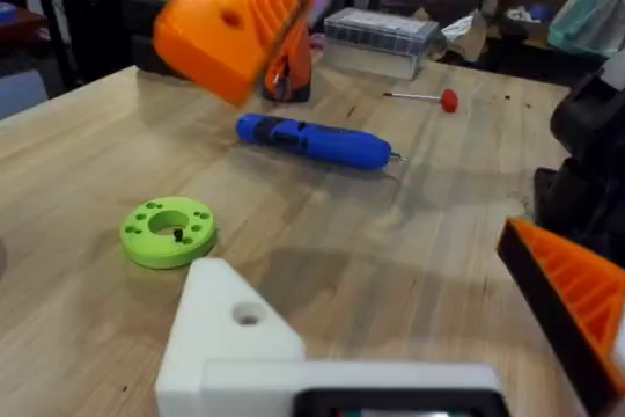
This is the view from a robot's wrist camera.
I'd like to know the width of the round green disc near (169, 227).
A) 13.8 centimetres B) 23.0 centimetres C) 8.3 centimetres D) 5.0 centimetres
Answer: C)
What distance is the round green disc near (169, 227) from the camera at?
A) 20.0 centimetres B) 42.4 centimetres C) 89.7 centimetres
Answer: B)
